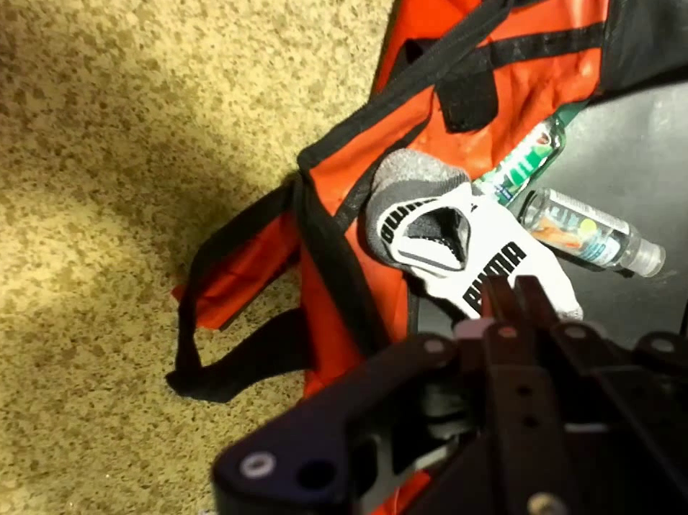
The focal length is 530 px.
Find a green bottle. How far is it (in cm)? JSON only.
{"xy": [505, 181], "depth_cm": 34.4}
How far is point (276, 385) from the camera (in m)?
0.375
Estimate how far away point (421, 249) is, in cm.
31.4
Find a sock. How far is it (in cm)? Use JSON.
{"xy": [444, 233], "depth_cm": 33.8}
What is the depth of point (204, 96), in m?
0.348
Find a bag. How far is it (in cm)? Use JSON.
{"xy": [492, 59], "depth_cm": 30.8}
